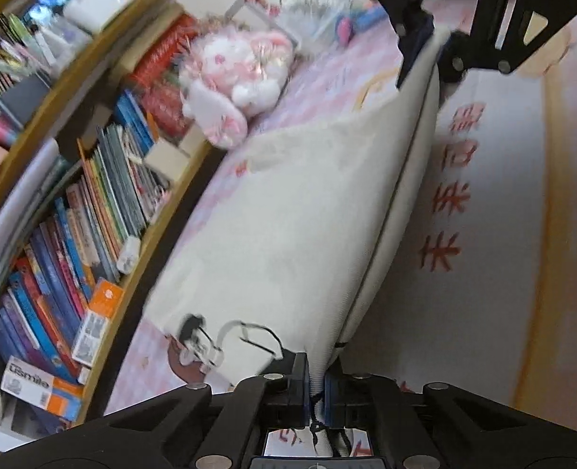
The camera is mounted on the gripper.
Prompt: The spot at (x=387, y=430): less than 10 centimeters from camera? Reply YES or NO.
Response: YES

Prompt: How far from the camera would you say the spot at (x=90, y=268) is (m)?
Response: 0.568 meters

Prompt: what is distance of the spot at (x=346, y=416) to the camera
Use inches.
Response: 3.6 inches

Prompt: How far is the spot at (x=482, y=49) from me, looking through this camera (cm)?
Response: 14.6 centimeters

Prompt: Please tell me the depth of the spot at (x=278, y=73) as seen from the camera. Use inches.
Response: 21.5 inches

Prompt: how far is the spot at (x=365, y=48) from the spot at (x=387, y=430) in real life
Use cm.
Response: 48.0 centimeters

